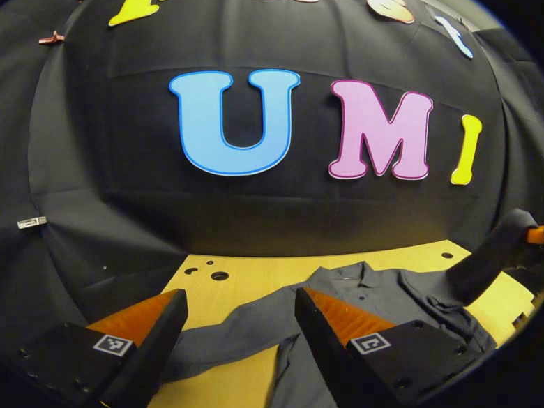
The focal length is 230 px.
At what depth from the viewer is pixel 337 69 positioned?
48.0 centimetres

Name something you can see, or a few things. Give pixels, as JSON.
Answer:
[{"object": "table", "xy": [212, 397]}, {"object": "raised sleeve", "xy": [491, 250]}]

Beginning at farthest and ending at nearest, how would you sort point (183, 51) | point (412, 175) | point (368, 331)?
point (412, 175), point (183, 51), point (368, 331)

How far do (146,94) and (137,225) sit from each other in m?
0.46

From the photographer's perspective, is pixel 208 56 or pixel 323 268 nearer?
pixel 208 56

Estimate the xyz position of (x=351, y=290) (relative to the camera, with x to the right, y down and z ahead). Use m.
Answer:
(0.223, 0.265, 0.539)

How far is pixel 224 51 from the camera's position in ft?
1.44

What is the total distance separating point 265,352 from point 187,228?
0.47 metres

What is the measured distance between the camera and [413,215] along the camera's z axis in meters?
0.68

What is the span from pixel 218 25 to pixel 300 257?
2.794ft

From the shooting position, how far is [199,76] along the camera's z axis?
1.493 ft

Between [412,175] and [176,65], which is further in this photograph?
[412,175]

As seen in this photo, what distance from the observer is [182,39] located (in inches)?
15.99

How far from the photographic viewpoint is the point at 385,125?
1.783ft

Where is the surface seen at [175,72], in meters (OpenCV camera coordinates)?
(-0.238, -0.387, 0.444)

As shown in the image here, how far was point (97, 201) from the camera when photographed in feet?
1.77

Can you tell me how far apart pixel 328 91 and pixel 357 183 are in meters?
0.30

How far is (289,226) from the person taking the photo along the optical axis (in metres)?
0.67
